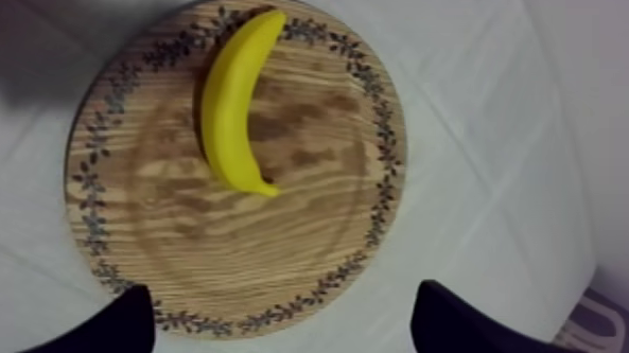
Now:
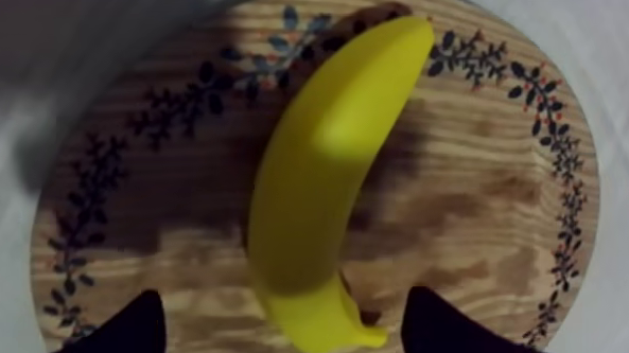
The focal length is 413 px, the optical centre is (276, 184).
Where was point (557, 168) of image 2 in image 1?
[366, 90]
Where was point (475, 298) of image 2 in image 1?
[330, 175]
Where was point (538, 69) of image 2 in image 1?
[346, 36]
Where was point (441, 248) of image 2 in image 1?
[303, 137]
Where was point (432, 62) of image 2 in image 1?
[286, 32]
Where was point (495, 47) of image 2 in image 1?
[320, 25]
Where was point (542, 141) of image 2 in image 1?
[354, 75]
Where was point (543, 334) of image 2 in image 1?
[387, 209]
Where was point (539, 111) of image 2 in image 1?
[349, 58]
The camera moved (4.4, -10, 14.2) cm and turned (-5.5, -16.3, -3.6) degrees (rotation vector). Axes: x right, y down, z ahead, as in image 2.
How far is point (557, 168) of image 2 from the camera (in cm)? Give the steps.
In image 1: (366, 90)
Lens distortion: too large to triangulate
Depth ≈ 17.0 cm
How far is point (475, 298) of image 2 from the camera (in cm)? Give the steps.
In image 1: (330, 175)
Lens distortion: too large to triangulate
Depth ≈ 20.3 cm
